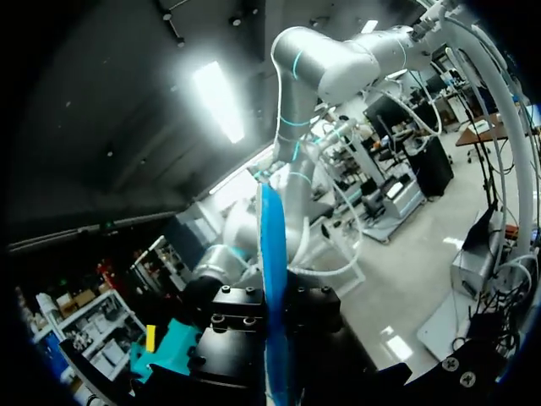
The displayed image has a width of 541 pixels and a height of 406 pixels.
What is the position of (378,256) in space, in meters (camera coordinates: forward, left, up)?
(1.431, -0.959, -0.456)

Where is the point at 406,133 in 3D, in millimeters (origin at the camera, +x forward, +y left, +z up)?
(1456, -1441, 823)

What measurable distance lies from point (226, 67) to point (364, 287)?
333.1 cm

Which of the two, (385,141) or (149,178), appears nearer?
(385,141)

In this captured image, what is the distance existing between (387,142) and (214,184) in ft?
15.331

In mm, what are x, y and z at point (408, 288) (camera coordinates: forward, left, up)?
(868, -902, -549)

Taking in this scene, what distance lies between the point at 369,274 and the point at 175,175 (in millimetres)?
4733

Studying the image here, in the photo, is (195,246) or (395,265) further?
(195,246)

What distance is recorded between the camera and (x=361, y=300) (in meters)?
1.120

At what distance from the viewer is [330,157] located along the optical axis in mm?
3585

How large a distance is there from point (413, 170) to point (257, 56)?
281.1 cm

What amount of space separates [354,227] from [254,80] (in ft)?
9.956

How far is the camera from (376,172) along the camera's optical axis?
1751 mm

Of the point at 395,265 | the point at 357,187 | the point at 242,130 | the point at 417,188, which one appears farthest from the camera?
the point at 242,130

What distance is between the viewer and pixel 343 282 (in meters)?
1.453

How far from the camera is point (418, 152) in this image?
4.228 feet

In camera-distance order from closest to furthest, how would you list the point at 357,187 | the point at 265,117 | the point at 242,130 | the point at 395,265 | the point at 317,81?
the point at 317,81
the point at 395,265
the point at 357,187
the point at 242,130
the point at 265,117

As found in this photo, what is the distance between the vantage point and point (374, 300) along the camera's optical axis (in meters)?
1.026

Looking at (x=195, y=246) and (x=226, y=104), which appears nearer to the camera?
(x=195, y=246)

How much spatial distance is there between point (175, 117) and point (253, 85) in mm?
1563

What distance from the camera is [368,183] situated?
200.0 cm

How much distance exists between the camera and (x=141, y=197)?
3590mm

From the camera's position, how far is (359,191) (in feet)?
9.139
